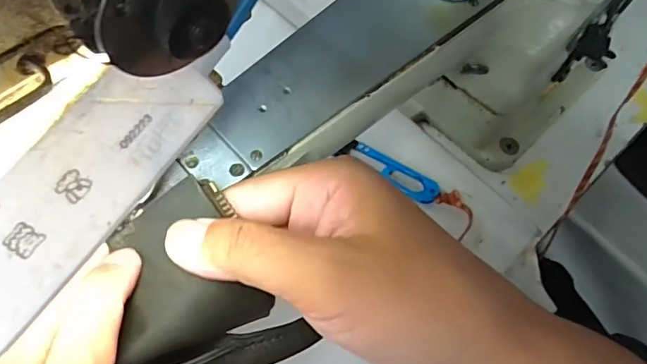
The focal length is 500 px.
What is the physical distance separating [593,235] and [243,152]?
0.525 m

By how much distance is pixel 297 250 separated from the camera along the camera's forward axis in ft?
0.559

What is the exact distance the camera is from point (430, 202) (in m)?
0.355

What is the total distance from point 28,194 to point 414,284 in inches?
4.57

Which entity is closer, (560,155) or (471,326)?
(471,326)

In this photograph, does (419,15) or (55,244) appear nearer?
(55,244)

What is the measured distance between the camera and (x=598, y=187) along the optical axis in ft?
1.995

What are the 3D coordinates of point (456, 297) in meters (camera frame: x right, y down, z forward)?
(0.044, 0.037, 0.169)

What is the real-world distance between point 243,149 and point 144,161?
122 mm

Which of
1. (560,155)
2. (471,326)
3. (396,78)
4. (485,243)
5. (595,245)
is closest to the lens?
(471,326)

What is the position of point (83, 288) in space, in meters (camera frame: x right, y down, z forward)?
(-0.083, 0.036, 0.172)

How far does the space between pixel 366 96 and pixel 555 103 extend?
237 mm

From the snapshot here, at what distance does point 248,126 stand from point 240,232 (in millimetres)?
67

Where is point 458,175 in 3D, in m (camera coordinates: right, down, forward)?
(0.100, -0.006, 0.372)

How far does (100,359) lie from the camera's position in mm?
161

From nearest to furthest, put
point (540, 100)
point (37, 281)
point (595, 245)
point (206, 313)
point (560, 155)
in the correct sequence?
point (37, 281) < point (206, 313) < point (540, 100) < point (560, 155) < point (595, 245)

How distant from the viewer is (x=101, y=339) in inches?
6.41

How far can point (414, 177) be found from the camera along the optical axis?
1.203 ft

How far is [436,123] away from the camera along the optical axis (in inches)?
16.01

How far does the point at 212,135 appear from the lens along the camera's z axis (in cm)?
22.7

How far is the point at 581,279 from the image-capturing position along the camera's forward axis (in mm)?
672

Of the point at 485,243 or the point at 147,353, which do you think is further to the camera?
the point at 485,243
